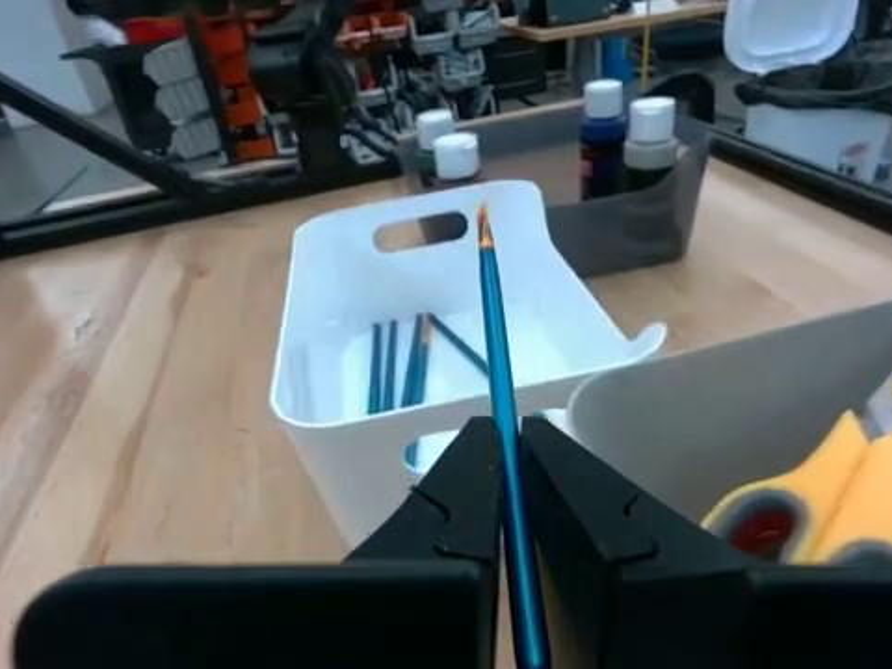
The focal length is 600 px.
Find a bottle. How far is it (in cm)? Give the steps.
Pixel: (653, 147)
Edge pixels: (650, 97), (650, 186)
Size in the image = 186 − 97 = 89 px
Physical size ≈ 5.5 cm
Distance from the camera = focal length × physical size / size in the image = 600 × 5.5 / 89 = 37.1 cm
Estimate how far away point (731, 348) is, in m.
0.194
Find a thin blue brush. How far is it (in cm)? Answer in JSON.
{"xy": [524, 603], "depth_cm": 7.9}
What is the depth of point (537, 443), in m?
0.092
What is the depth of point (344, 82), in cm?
61.4
